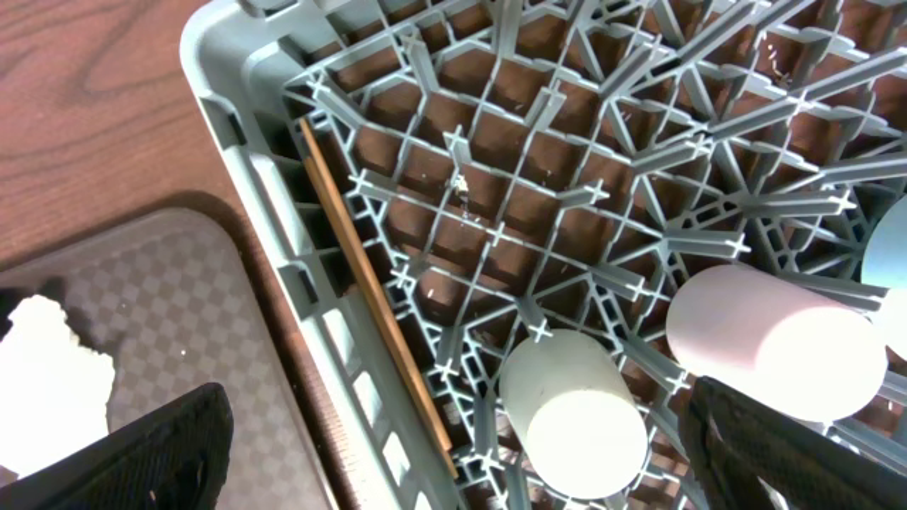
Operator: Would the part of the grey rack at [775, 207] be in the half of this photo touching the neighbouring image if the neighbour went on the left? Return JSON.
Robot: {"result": "no"}
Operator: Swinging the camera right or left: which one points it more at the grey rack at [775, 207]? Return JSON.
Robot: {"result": "right"}
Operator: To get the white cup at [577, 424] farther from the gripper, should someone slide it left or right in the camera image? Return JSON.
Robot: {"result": "right"}
